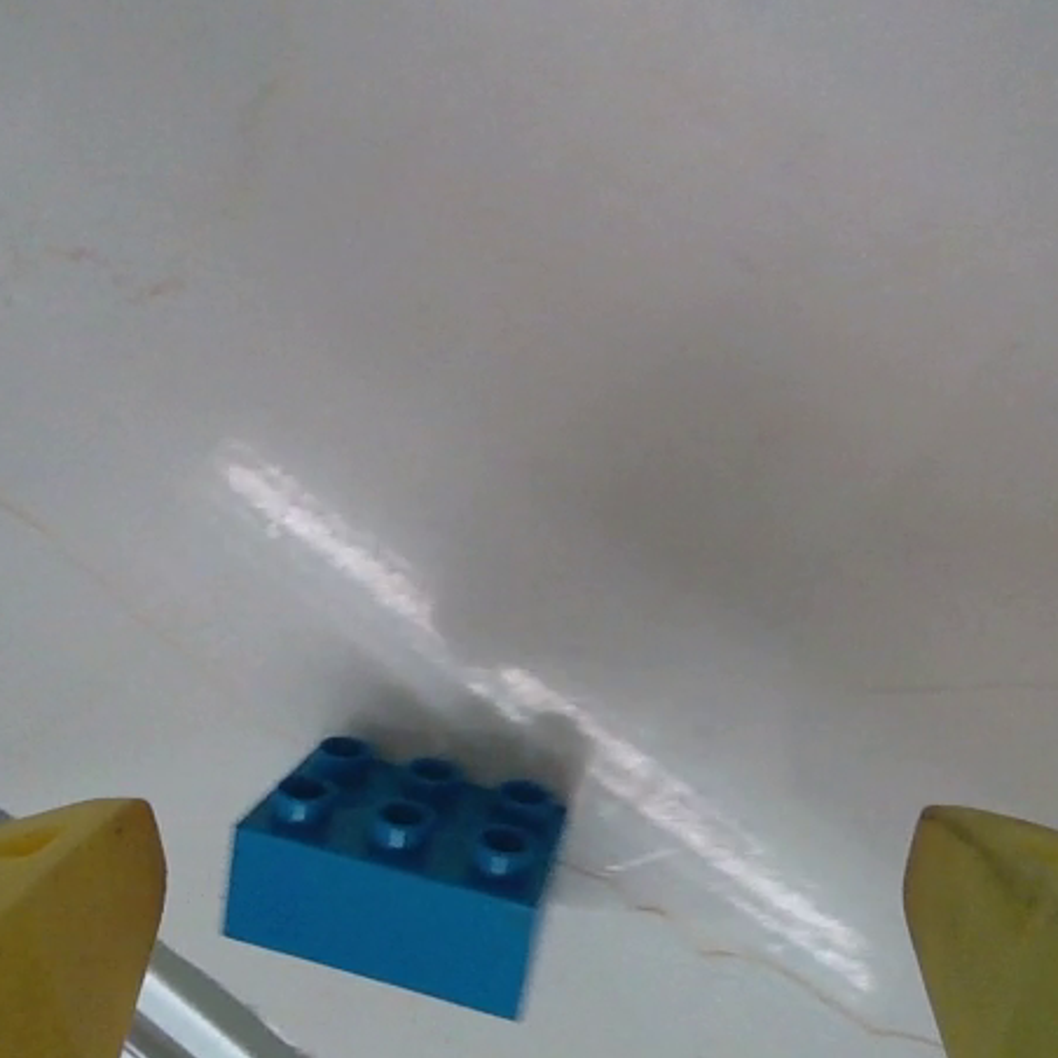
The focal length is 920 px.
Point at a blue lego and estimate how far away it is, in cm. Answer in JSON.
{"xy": [385, 871], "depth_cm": 13.4}
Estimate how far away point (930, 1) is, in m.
0.130
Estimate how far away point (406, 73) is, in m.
0.146
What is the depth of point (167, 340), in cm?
16.1
